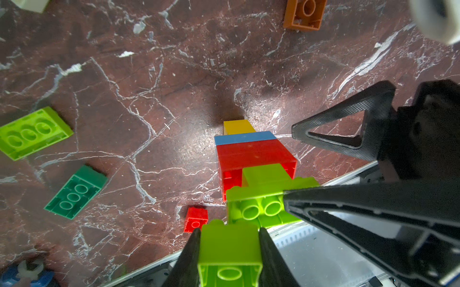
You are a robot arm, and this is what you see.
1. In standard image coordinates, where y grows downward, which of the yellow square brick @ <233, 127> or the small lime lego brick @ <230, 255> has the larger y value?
The small lime lego brick.
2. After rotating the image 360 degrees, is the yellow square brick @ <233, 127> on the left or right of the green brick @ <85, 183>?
Right.
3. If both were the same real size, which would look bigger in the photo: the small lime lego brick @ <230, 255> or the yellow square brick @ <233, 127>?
The small lime lego brick.
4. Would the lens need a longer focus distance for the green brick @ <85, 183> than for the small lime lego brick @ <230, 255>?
Yes.
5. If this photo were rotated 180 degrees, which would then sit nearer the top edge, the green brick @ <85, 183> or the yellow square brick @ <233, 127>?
The green brick.
